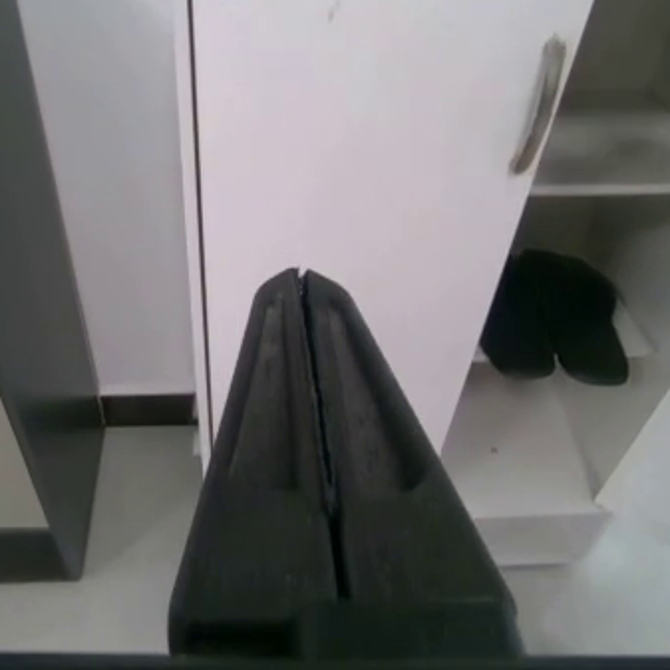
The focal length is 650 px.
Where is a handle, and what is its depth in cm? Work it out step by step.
Position in the image: (553, 52)
Edges: (523, 172), (560, 40)
Size in the image = √((560 - 523)² + (172 - 40)²) = 137 px
Real size ≈ 8.0 cm
Distance from the camera = focal length · real size / size in the image = 650 · 8.0 / 137 = 38.0 cm
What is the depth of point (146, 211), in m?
0.701
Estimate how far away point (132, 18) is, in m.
0.578
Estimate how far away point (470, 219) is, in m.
0.440
